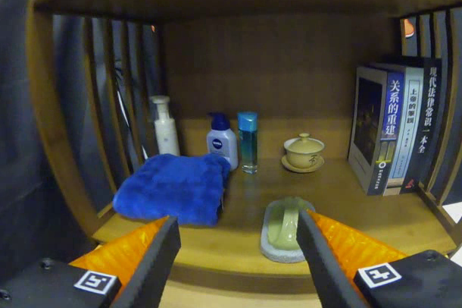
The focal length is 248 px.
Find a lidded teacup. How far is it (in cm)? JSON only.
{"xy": [304, 150], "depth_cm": 48.5}
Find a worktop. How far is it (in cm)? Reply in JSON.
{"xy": [231, 249], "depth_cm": 29.7}
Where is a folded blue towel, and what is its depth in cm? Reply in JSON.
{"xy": [172, 187], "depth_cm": 37.1}
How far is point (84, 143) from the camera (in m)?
0.954
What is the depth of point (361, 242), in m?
0.096
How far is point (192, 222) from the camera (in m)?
0.332
